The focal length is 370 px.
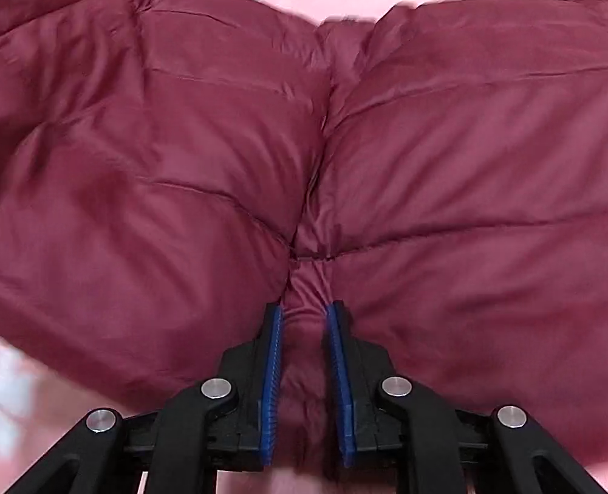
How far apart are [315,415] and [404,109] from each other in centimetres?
13.3

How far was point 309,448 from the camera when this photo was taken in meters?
0.113

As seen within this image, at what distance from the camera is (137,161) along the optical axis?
131 millimetres

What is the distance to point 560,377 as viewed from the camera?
91 millimetres

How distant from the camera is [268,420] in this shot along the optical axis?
0.242 ft

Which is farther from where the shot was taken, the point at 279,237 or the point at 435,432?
the point at 279,237

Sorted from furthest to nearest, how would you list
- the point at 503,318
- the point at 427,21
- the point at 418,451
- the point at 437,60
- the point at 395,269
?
the point at 427,21
the point at 437,60
the point at 395,269
the point at 503,318
the point at 418,451

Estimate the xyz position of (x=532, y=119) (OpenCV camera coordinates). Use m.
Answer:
(0.097, -0.052, 0.131)

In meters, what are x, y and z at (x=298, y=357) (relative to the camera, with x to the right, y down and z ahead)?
(-0.002, 0.039, 0.127)

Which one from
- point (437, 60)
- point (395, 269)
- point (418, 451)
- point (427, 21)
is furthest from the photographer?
point (427, 21)

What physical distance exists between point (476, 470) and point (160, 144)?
0.487 feet

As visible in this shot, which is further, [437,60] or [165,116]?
[437,60]

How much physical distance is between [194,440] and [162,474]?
1.0 cm

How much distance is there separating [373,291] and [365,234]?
0.025 m

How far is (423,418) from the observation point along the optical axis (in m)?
0.069

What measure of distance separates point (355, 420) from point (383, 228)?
0.085 meters

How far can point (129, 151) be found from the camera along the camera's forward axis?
0.131 meters

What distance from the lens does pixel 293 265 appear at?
152 mm

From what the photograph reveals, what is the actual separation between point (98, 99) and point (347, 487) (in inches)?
6.93

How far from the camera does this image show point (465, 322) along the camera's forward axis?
114 millimetres

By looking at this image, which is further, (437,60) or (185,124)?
(437,60)

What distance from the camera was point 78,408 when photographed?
0.178 meters

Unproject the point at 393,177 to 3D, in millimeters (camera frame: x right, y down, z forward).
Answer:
(37, -28, 148)
